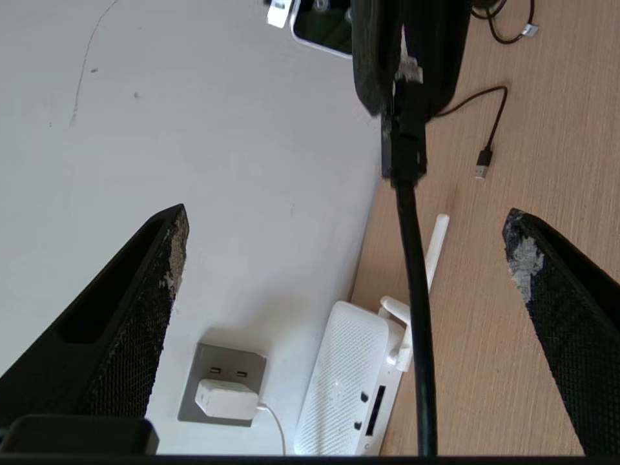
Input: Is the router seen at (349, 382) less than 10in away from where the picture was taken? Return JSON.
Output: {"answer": false}
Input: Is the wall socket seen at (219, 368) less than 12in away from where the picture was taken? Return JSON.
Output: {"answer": false}
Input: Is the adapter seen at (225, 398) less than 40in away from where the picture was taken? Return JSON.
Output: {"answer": true}
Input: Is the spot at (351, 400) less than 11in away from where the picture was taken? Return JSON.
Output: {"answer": false}
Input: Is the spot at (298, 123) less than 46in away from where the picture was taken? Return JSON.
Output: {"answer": true}
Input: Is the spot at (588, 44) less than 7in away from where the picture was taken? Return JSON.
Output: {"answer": false}
